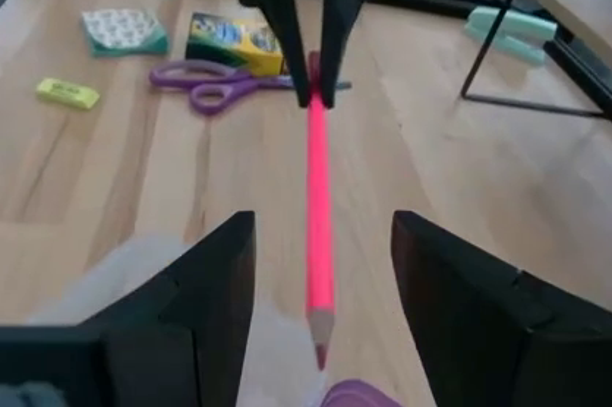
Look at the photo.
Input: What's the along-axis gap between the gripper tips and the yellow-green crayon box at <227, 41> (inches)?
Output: approx. 15.3 in
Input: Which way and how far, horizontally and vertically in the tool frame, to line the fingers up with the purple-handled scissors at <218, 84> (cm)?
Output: left by 6.7 cm, down by 4.7 cm
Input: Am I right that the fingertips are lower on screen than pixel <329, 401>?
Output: no
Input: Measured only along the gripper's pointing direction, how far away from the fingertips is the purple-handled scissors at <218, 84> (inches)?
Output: approx. 13.8 in
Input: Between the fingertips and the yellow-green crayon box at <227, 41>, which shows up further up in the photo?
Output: the yellow-green crayon box at <227, 41>
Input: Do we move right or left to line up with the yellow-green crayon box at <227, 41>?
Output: left
